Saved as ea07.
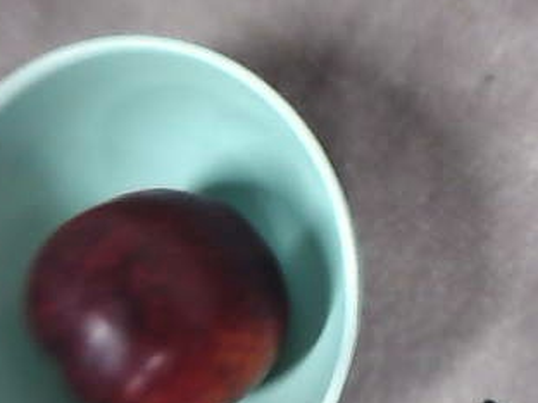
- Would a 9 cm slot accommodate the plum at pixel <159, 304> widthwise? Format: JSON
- {"result": true}
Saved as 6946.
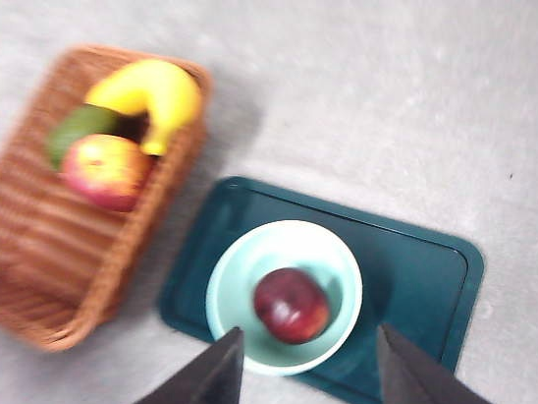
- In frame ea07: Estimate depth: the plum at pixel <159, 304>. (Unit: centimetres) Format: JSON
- {"result_cm": 17.7}
